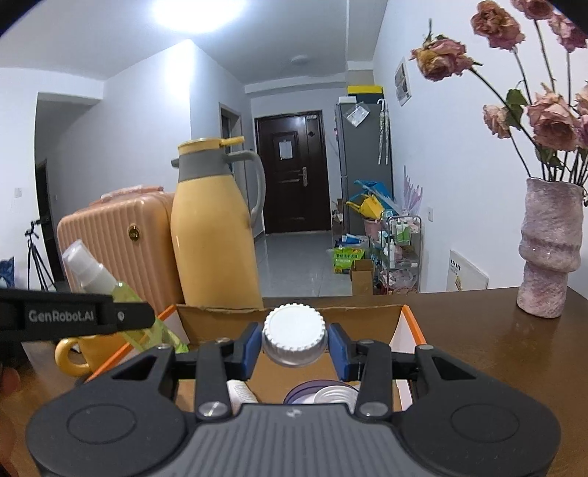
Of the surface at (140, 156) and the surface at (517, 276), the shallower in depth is the surface at (517, 276).
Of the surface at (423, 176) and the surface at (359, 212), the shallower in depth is the surface at (423, 176).
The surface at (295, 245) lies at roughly 4.15 metres from the camera.
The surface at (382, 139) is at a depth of 2.58 metres.
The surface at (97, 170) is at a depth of 2.61 metres.
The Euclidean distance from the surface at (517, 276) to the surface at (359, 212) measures 1.99 metres.
